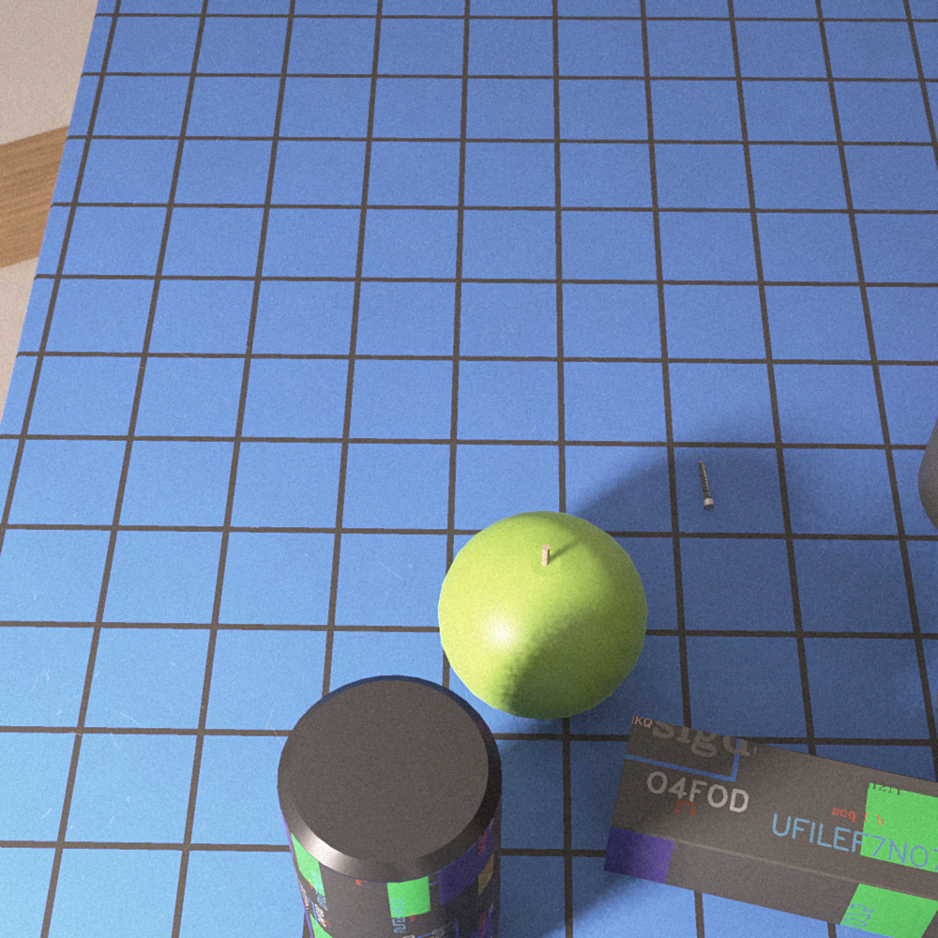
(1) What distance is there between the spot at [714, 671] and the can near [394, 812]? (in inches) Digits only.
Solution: 7.9
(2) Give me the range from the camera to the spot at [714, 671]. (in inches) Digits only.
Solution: 25.3
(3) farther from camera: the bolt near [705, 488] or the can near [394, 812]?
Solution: bolt
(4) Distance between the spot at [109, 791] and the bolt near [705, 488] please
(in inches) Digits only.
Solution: 10.5
